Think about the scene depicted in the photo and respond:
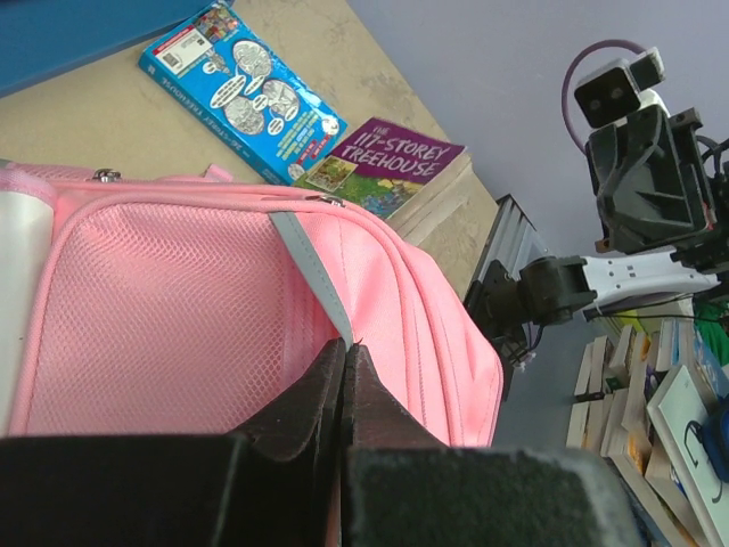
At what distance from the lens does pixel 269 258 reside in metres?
0.16

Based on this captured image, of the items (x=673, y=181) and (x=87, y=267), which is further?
(x=673, y=181)

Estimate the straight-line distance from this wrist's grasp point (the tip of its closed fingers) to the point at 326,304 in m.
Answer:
0.02

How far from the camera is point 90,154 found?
0.37 meters

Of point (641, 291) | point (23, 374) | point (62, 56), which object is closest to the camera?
point (23, 374)

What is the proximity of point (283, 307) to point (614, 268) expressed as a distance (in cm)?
53.0

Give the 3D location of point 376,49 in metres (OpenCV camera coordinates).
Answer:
(0.008, -0.381, 0.740)

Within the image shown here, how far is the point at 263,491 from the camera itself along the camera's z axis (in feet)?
0.14

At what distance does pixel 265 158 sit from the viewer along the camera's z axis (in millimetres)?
468

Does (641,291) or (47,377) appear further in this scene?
(641,291)

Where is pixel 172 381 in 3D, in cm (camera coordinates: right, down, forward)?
(-6.6, 3.5, 14.7)

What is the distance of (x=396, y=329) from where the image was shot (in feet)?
0.58

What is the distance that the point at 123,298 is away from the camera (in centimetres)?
15.2

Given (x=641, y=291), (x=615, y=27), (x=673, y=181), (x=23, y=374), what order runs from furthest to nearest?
1. (x=615, y=27)
2. (x=641, y=291)
3. (x=673, y=181)
4. (x=23, y=374)

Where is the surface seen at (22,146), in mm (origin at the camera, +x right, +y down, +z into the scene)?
(-267, -100, 335)

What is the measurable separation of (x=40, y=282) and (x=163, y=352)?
4.8cm

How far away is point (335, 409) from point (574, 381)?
82.3 cm

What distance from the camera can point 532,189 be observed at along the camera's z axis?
0.84m

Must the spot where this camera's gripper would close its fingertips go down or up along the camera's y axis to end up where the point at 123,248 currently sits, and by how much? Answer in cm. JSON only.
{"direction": "up", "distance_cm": 3.4}

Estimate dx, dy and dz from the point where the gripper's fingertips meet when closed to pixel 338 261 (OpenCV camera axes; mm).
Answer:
(-4, -30, 20)

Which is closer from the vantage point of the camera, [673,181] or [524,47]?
[673,181]

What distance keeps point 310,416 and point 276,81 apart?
49.9 cm

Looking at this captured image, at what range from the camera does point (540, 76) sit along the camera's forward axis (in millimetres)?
710

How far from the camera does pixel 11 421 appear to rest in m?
0.14

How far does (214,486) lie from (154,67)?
1.605ft

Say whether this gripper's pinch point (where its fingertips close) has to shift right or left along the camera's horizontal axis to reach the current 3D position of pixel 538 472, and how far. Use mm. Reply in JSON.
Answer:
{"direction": "right", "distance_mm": 21}

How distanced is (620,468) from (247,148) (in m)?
0.66
